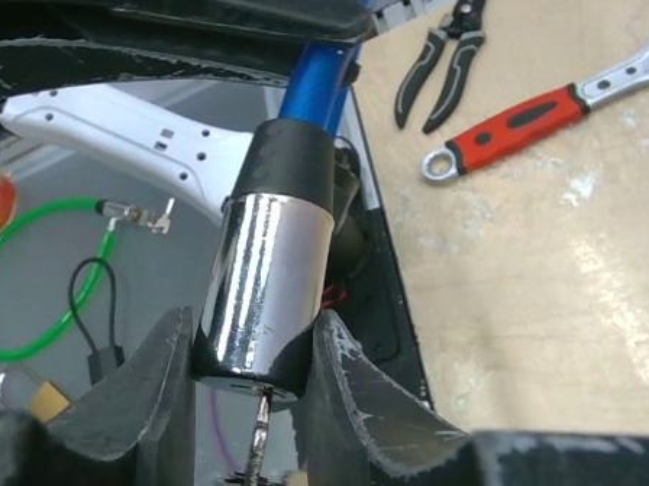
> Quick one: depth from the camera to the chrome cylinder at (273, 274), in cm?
12.4
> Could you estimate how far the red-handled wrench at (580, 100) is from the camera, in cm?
49.8
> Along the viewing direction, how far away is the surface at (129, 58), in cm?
16.1
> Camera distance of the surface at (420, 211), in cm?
53.6
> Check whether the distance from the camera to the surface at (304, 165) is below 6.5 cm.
No.
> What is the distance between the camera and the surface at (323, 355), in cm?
10.9
